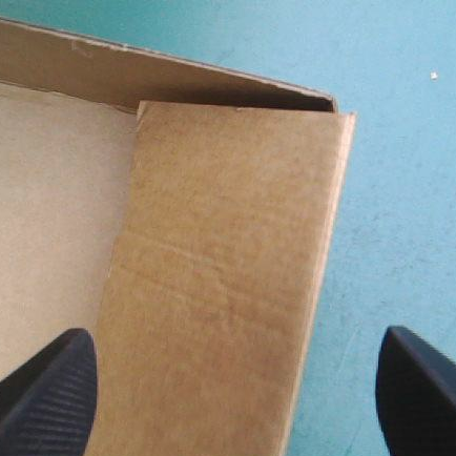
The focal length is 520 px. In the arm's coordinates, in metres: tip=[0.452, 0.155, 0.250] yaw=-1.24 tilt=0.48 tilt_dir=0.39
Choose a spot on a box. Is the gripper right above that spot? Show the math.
Box: pixel (82, 223)
Going straight down, the gripper lands at: (236, 322)
Error right in the picture: about -0.085 m
Error up in the picture: about 0.052 m
Picture right, in the arm's axes = (cos(yaw), sin(yaw)) = (cos(-1.24), sin(-1.24)) = (0.325, -0.946)
Picture up, in the arm's axes = (-sin(yaw), cos(yaw)) = (0.946, 0.325)
Move = error right * picture right + error up * picture up = -0.085 * (0.325, -0.946) + 0.052 * (0.946, 0.325) = (0.022, 0.097) m
Target = tip + move = (0.452, 0.155) + (0.022, 0.097) = (0.474, 0.252) m
Length of the move = sqrt(0.022^2 + 0.097^2) = 0.099 m
Lined up (within 0.02 m)? 0.099 >= 0.02, so no
